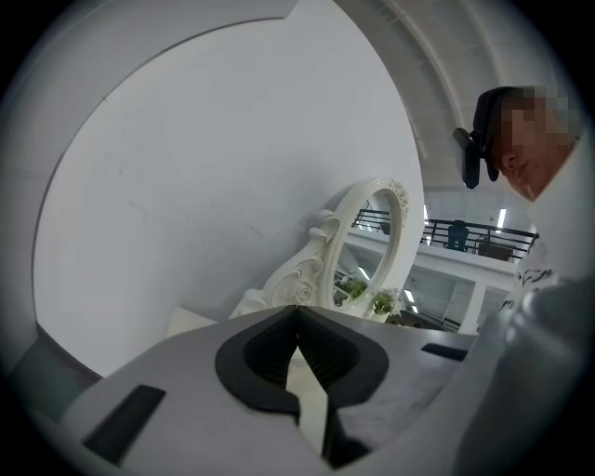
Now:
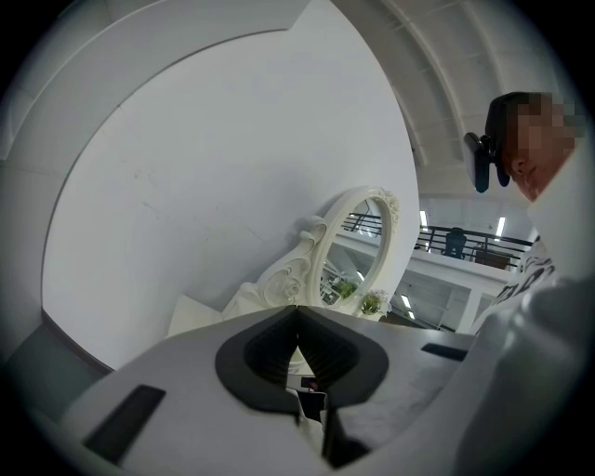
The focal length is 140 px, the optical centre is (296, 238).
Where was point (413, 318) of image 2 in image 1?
[416, 312]
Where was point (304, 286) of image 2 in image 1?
[316, 290]
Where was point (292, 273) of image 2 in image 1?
[302, 276]
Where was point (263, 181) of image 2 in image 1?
[266, 173]
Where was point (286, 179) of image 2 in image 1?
[291, 171]
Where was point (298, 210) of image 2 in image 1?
[306, 205]
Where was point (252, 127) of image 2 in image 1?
[251, 114]
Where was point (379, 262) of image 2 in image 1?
[389, 258]
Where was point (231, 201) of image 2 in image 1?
[229, 196]
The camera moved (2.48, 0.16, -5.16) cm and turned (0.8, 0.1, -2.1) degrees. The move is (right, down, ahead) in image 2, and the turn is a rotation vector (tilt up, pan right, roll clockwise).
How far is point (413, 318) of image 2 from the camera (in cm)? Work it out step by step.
In image 1: (416, 312)
Lens distortion: too large to triangulate
Depth: about 456.8 cm
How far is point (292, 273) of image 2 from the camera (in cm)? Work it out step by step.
In image 1: (302, 276)
Lens distortion: small
Without the rotation = (302, 276) rotated by (-0.8, -0.1, 2.1) degrees = (300, 278)
Shift in x = 300 - 292 = 8 px, too small to triangulate
Depth: about 42.1 cm
